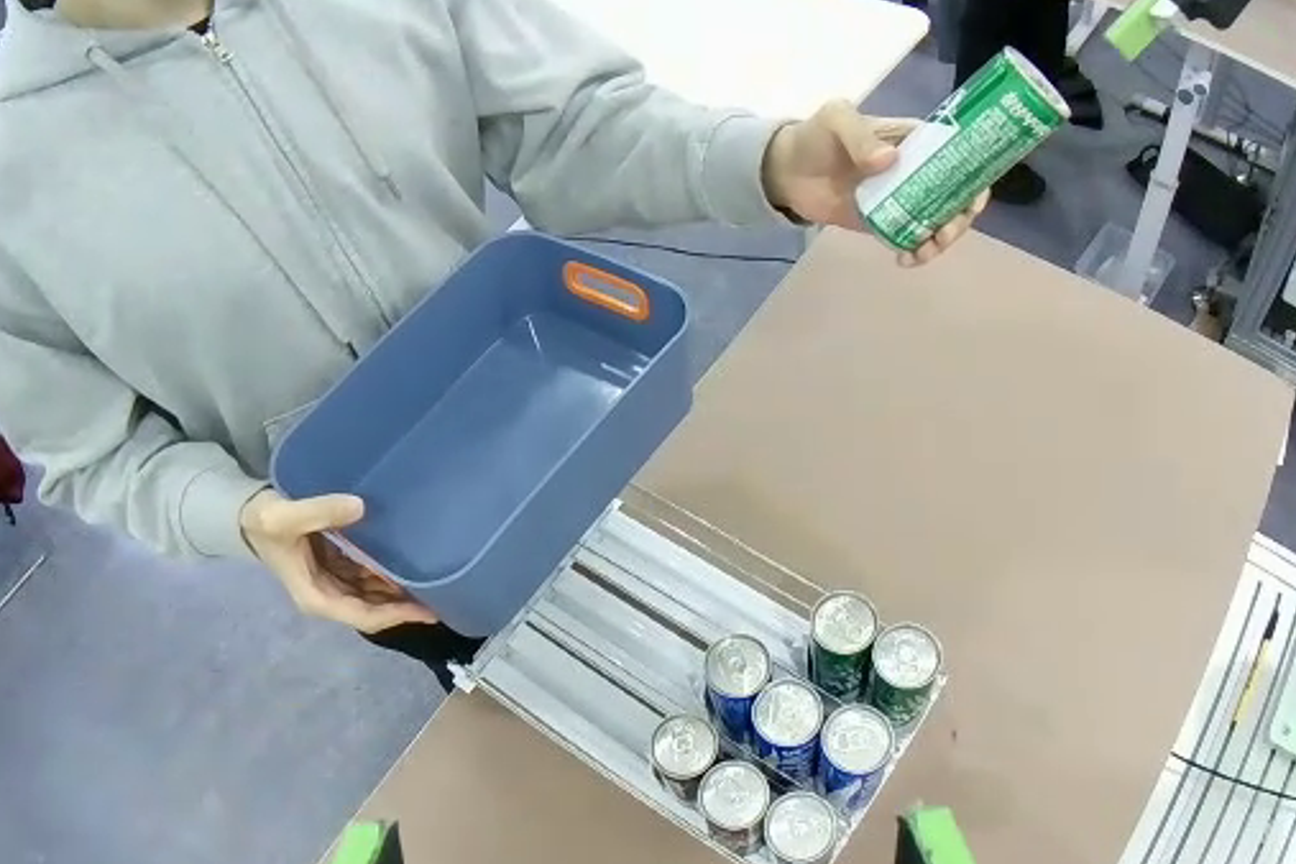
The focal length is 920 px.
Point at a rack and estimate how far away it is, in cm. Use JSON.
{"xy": [601, 655], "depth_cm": 84.1}
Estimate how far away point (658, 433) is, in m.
0.67
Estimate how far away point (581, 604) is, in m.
0.87
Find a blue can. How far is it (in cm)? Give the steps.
Location: (788, 711)
Edge pixels: (753, 726), (818, 735)
Size in pixels = sqrt((818 - 753)^2 + (735 - 726)^2) = 66 px
True size ≈ 4.8 cm
Distance from the camera = focal length * true size / size in pixels = 920 * 4.8 / 66 = 66.9 cm
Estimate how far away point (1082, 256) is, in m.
2.07
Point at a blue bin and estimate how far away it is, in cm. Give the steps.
Location: (486, 430)
Edge pixels: (370, 563), (621, 265)
Size in pixels = sqrt((621 - 370)^2 + (563 - 265)^2) = 390 px
True size ≈ 28.9 cm
Distance from the camera = focal length * true size / size in pixels = 920 * 28.9 / 390 = 68.2 cm
